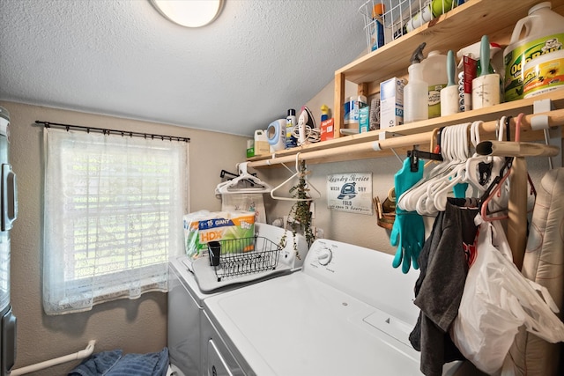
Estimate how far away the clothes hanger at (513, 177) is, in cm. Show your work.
Endpoints: (510, 141), (510, 226)
True size ≈ 19.5 cm
Size in pixels = 226 - 141 = 85 px
Focal length ≈ 220 px
Depth = focal length * true size / size in pixels = 220 * 19.5 / 85 = 50.5 cm
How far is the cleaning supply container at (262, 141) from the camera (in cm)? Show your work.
Endpoints: (261, 129), (262, 156)
True size ≈ 21.7 cm
Size in pixels = sqrt((262 - 261)^2 + (156 - 129)^2) = 27 px
Depth = focal length * true size / size in pixels = 220 * 21.7 / 27 = 176.8 cm
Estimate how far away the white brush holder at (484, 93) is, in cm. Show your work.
Endpoints: (486, 74), (486, 107)
True size ≈ 9.9 cm
Size in pixels = 107 - 74 = 33 px
Depth = focal length * true size / size in pixels = 220 * 9.9 / 33 = 66.0 cm
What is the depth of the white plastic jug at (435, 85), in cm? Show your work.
Endpoints: (433, 50), (436, 117)
True size ≈ 25.8 cm
Size in pixels = sqrt((436 - 433)^2 + (117 - 50)^2) = 67 px
Depth = focal length * true size / size in pixels = 220 * 25.8 / 67 = 84.7 cm
